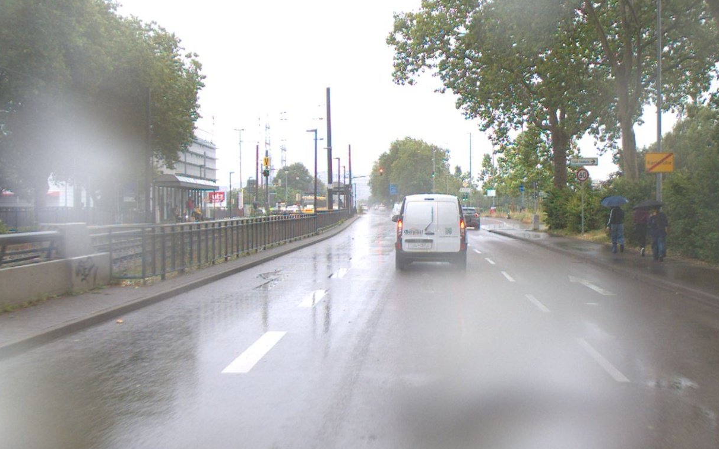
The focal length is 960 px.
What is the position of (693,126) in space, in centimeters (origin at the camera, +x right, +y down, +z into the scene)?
(1047, -295, 2933)

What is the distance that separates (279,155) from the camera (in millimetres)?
44582

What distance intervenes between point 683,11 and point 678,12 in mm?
411

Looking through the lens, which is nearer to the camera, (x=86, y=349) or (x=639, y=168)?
(x=86, y=349)

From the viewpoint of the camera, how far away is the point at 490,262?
984 inches

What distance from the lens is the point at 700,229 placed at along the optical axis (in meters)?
24.6

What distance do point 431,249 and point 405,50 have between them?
31.6 metres

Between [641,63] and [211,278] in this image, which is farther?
[641,63]

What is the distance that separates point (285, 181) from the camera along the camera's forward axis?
147 feet

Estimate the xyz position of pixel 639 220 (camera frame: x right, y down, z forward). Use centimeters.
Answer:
(839, -10, 2813)

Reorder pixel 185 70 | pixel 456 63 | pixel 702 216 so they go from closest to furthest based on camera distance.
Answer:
pixel 702 216
pixel 456 63
pixel 185 70

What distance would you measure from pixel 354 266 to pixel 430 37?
29382 millimetres

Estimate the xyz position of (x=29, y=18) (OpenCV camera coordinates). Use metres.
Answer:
(-15.74, -9.47, 47.41)

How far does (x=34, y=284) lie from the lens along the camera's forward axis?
13332 millimetres

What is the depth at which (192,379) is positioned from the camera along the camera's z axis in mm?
7214

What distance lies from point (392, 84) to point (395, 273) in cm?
3404

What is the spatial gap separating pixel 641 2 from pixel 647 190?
7.07 meters

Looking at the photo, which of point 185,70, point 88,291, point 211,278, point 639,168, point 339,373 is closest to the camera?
point 339,373

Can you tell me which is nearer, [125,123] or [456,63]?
[456,63]

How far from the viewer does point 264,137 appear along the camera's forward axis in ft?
146

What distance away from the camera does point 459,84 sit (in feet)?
158

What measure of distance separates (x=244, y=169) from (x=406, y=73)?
12479 millimetres

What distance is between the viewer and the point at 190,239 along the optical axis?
2011cm
